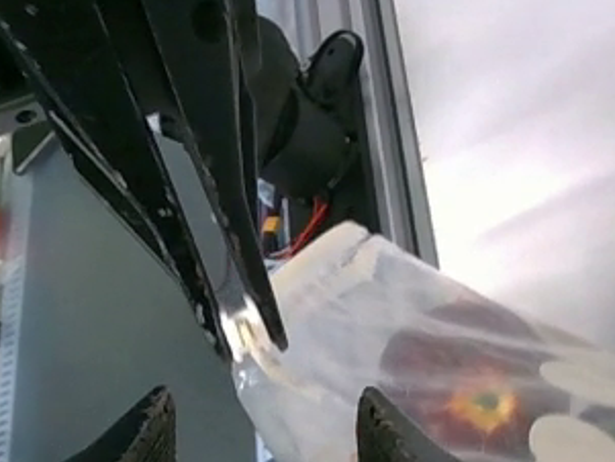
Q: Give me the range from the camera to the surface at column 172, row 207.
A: The surface at column 172, row 207 has a depth from the camera of 191 mm.
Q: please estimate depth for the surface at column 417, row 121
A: From the viewpoint of this photo, the surface at column 417, row 121 is 540 mm away.
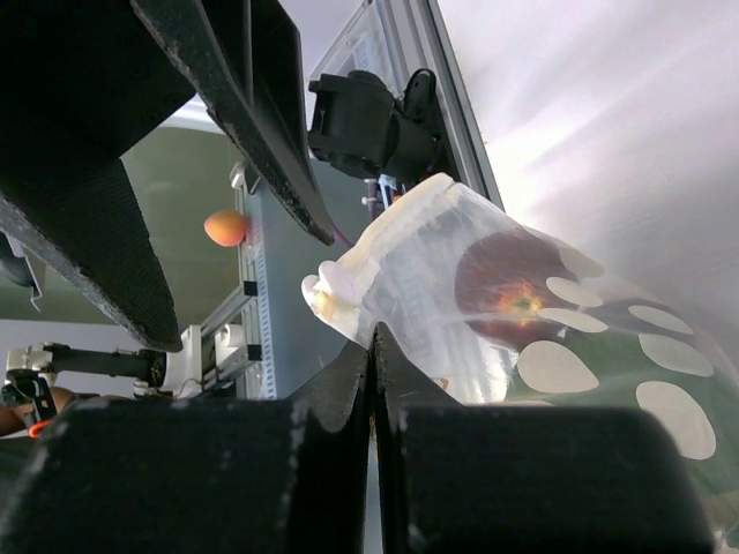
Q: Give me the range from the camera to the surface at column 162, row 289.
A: The surface at column 162, row 289 has a depth from the camera of 150 mm.
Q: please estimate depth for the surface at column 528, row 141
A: From the viewpoint of this photo, the surface at column 528, row 141 is 405 mm away.
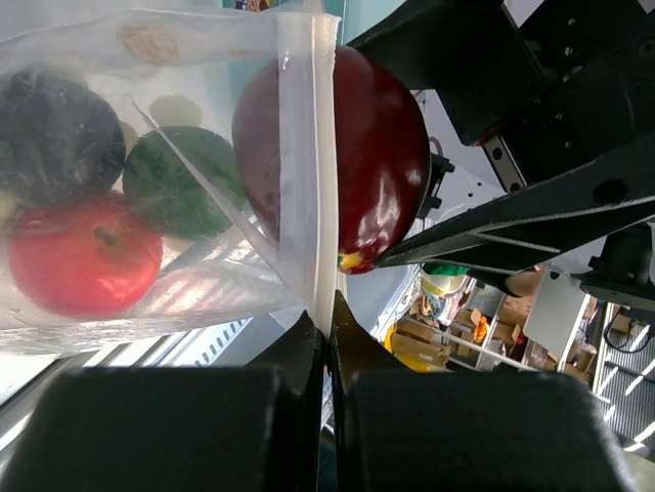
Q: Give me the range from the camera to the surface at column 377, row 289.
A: The surface at column 377, row 289 has a depth from the camera of 874 mm.
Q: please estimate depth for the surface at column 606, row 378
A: From the viewpoint of this photo, the surface at column 606, row 378 is 3917 mm away.
